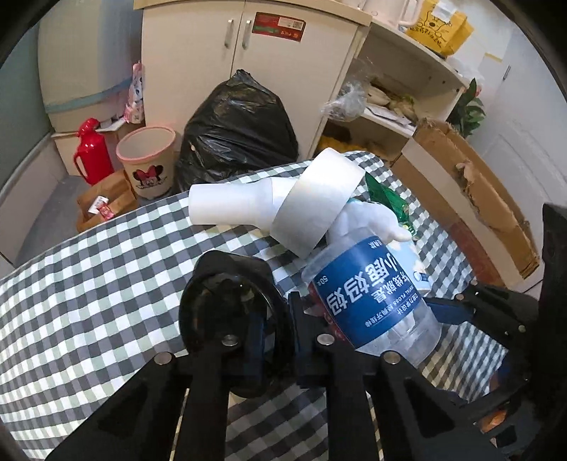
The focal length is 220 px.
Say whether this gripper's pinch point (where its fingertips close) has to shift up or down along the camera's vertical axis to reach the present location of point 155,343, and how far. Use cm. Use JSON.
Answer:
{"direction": "down", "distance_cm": 2.9}

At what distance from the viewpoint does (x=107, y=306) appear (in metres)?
0.115

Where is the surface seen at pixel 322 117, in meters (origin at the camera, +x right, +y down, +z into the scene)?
(0.164, -0.433, 0.653)

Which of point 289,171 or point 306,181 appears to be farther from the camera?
point 289,171

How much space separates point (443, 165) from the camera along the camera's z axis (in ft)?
0.669

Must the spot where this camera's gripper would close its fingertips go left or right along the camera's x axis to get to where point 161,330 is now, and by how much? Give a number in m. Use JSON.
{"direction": "left", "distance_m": 0.074}

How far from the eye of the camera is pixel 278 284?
0.159 m

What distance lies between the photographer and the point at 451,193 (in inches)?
8.23

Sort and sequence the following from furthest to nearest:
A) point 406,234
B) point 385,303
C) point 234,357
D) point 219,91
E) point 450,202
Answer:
point 219,91 → point 450,202 → point 406,234 → point 385,303 → point 234,357

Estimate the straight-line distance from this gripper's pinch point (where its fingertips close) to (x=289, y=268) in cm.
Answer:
4.1

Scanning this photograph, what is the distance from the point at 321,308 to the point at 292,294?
0.075 ft

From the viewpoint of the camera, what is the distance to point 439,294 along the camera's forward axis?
0.590 feet

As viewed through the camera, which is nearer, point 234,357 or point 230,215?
point 234,357

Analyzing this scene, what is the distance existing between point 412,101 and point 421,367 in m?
1.077

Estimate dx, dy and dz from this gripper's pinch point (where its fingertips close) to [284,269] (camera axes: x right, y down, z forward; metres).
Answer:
(0.007, -0.015, 0.036)

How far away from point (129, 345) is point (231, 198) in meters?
0.125

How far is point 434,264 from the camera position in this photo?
198 millimetres

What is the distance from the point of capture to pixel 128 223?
0.152 metres

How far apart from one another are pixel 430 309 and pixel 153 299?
0.177 m

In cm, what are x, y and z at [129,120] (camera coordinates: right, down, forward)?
(-57.9, -48.9, 62.3)

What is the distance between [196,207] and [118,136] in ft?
2.748

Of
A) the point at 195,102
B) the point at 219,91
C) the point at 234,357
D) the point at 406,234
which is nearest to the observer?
the point at 234,357

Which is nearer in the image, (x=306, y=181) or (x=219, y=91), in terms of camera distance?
(x=306, y=181)

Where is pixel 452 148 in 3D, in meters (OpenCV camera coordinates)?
(0.220, -0.118, 0.185)

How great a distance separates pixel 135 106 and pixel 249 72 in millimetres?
454

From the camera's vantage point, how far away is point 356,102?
55.0cm

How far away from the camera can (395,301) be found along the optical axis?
0.322 ft
